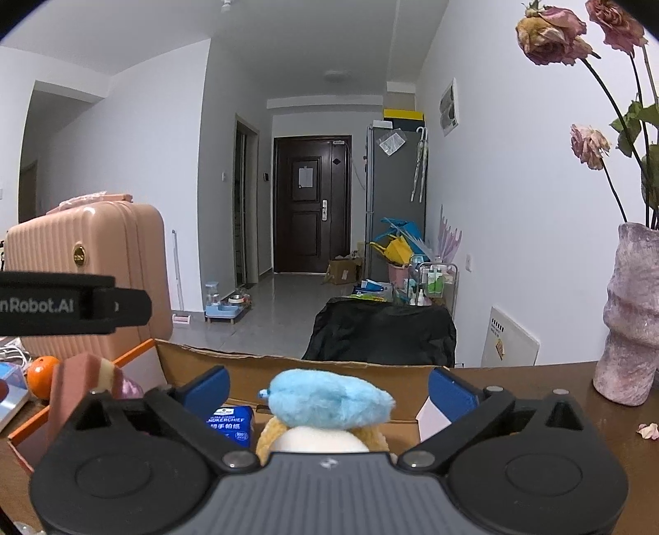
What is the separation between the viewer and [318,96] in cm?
372.7

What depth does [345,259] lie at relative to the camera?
420.1cm

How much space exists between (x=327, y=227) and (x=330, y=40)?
9.084ft

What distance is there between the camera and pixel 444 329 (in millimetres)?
992

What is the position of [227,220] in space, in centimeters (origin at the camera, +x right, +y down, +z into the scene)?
(-109.4, -82.1, 308.0)

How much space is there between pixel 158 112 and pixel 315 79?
2043mm

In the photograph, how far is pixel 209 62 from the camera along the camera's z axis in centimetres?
205.2

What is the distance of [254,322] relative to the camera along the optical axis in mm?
2765

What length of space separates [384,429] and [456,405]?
20.7 centimetres

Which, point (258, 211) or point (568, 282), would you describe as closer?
point (568, 282)

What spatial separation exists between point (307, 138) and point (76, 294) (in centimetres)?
477.5

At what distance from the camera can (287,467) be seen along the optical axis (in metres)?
0.053

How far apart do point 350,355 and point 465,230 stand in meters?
1.083

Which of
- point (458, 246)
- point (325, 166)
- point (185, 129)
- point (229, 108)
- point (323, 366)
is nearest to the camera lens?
point (323, 366)

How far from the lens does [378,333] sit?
1073 millimetres

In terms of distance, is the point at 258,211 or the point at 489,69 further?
the point at 258,211

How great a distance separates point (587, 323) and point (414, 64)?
3022mm

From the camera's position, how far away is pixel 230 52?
2.306 metres

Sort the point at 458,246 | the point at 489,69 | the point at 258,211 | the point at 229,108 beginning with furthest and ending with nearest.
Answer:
the point at 258,211
the point at 229,108
the point at 458,246
the point at 489,69

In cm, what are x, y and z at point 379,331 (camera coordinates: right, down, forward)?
(17.3, 12.1, 107.2)

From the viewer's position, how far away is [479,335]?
54.79 inches

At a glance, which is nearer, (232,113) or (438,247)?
(438,247)

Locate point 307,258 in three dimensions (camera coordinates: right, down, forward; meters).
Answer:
(-0.362, -0.597, 4.717)
